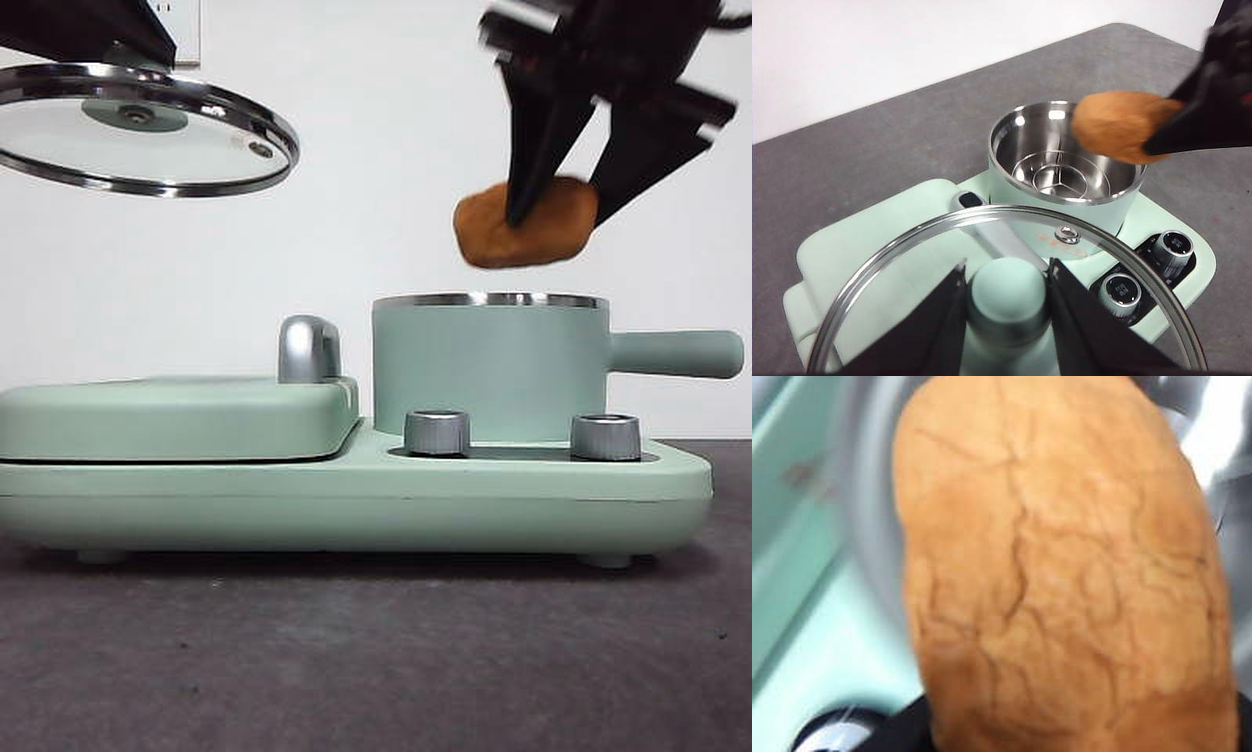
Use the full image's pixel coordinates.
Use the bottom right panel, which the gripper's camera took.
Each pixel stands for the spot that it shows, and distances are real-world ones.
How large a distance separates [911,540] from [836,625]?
0.535 feet

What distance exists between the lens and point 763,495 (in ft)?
0.789

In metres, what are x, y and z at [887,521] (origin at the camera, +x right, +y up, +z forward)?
(-0.030, 0.011, 0.187)

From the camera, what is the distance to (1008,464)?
103mm

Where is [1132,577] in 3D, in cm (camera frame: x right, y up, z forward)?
(1.8, -0.2, 9.6)

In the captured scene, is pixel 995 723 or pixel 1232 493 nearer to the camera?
pixel 995 723

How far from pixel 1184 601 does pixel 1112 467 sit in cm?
2.2

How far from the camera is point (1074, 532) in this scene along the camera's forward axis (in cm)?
9.8

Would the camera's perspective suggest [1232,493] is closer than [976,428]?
No

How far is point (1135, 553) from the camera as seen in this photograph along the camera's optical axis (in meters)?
0.097

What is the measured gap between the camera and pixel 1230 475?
0.692ft

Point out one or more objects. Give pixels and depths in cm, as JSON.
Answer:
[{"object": "crackly potato", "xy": [1071, 622], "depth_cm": 9.4}]

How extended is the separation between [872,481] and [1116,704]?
0.115 meters

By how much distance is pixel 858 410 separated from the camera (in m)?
0.183

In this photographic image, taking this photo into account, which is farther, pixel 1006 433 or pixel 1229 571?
pixel 1229 571

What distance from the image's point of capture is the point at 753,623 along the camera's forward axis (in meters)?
0.245

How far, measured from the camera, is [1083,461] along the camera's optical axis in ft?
0.335

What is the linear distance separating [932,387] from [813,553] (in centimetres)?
15.1
